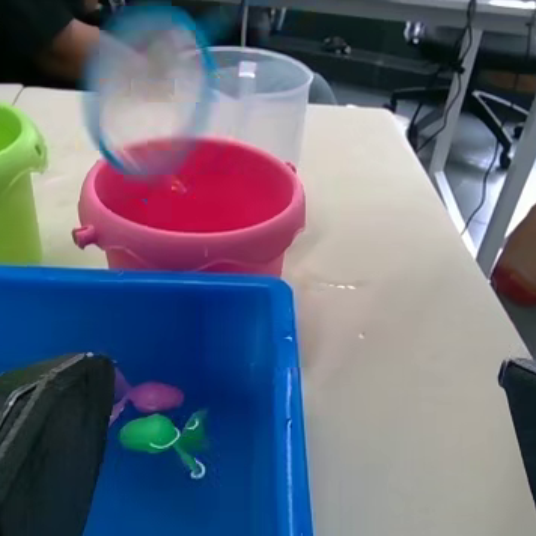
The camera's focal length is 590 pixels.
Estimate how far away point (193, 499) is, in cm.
22.9
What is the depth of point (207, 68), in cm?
30.4
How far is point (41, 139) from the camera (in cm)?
30.5
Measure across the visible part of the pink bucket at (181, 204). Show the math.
Real span ≈ 10.3 cm
Opposite edges: (80, 200), (304, 209)
Span in pixels = sqrt((304 - 80)^2 + (209 - 200)^2) = 224 px
